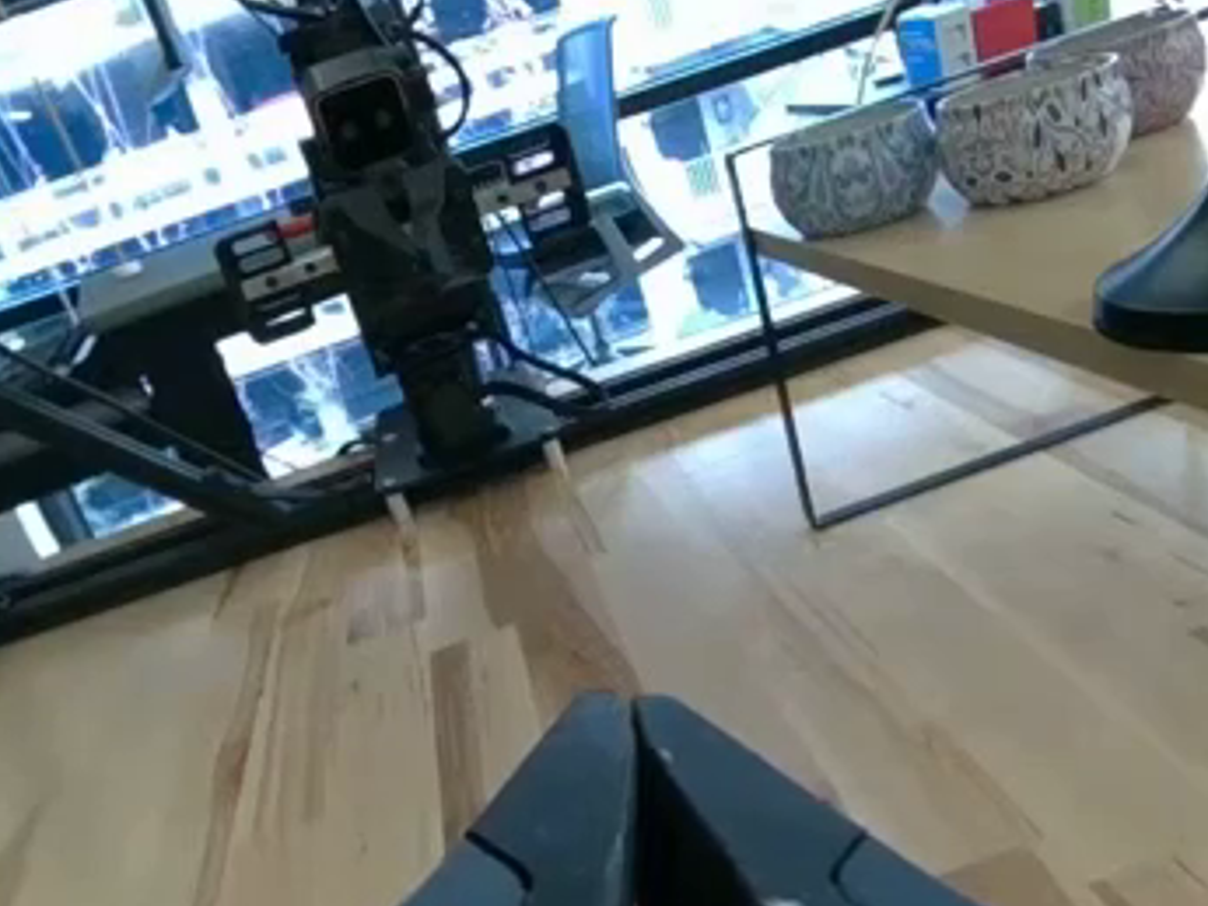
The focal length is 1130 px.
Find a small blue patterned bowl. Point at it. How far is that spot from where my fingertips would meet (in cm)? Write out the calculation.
Where the fingertips would meet: pixel (650, 737), depth ≈ 10.9 cm
Small blue patterned bowl: pixel (852, 166), depth ≈ 42.5 cm
Ahead = object depth − fingertip depth = 42.5 − 10.9 = 31.6 cm
Right of the fingertips ≈ 10.7 cm
Down from the fingertips ≈ -16.1 cm
Straight-line distance = √(ahead² + right² + down²) = √(31.6² + 10.7² + (-16.1)²) = 37.0 cm
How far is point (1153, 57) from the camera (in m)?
0.409
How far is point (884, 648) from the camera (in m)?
0.441
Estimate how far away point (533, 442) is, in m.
0.761
